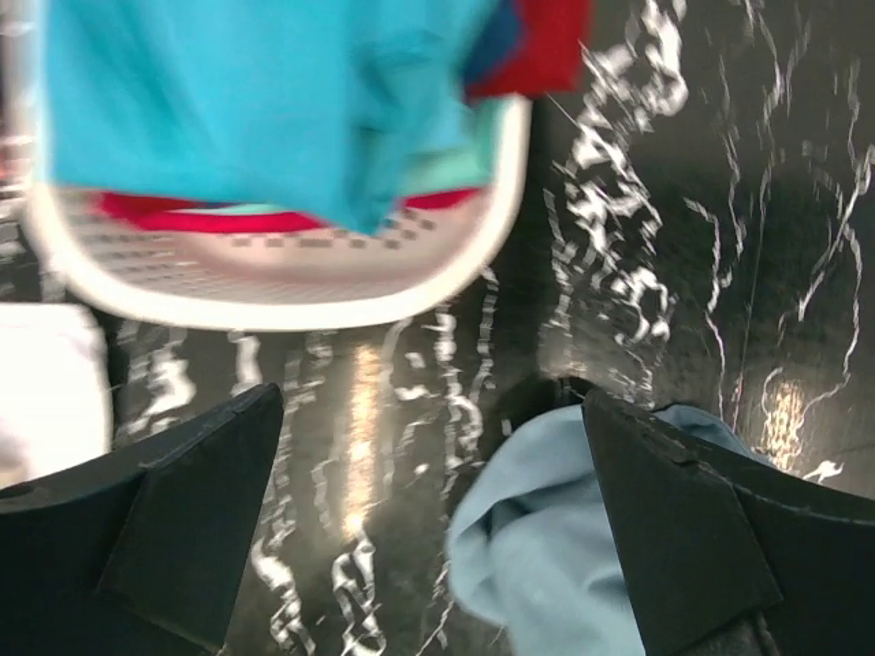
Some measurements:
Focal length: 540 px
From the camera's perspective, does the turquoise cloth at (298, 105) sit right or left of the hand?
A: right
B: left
B
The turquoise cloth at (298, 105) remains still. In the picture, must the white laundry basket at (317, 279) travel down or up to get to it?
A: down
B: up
B
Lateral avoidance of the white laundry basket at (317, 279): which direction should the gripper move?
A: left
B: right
B
